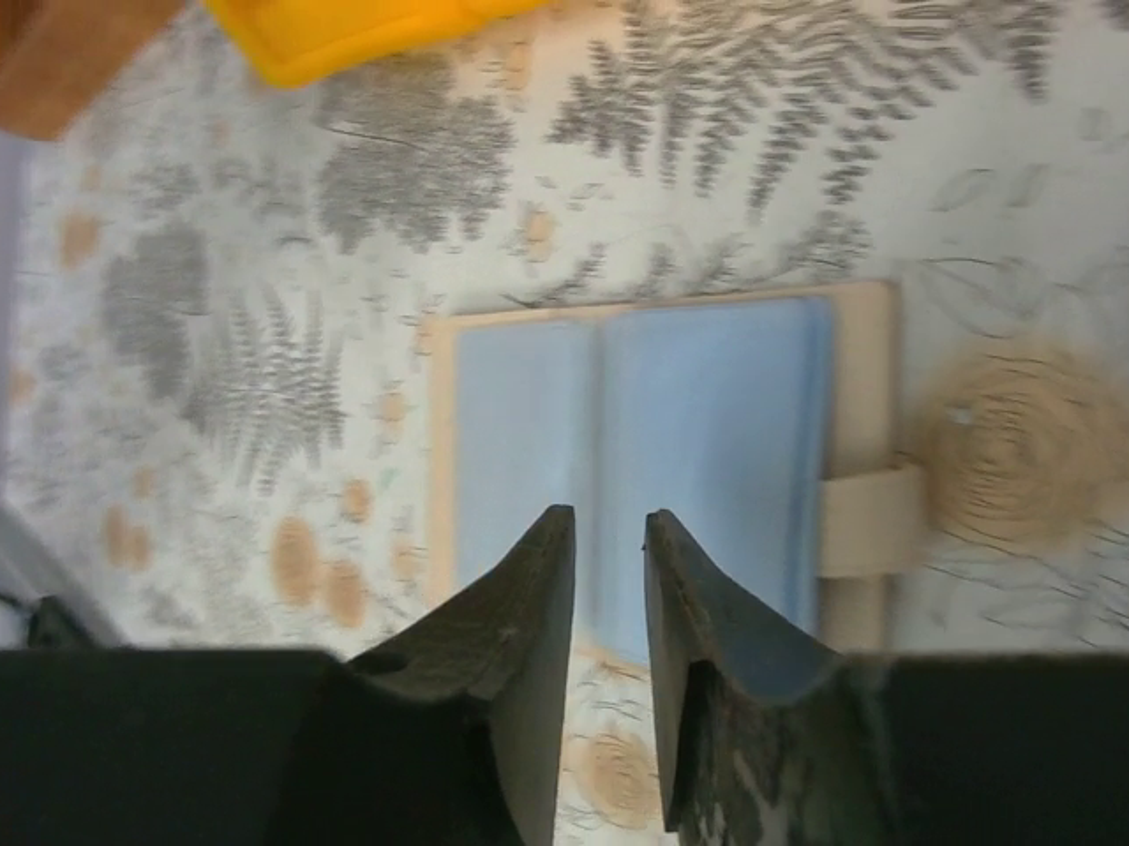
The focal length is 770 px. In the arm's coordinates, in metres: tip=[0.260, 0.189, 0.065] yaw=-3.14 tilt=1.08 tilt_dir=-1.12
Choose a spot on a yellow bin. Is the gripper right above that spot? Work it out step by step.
Yellow bin: pixel (300, 39)
Where the gripper would land: (743, 512)
Error right in the image ≈ -0.150 m
Error up in the image ≈ 0.160 m
Image right, in the arm's axes = (cos(yaw), sin(yaw)) = (cos(-3.14), sin(-3.14)) = (-1.000, -0.002)
Image up, in the arm's axes = (-sin(yaw), cos(yaw)) = (0.002, -1.000)
Move = error right · image right + error up · image up = -0.150 · (-1.000, -0.002) + 0.160 · (0.002, -1.000) = (0.150, -0.160) m
New position = tip + move = (0.260, 0.189) + (0.150, -0.160) = (0.410, 0.029) m
Length of the move = √(0.150² + (-0.160)²) = 0.219 m
Lined up (within 0.02 m)? 0.219 ≥ 0.02, so no
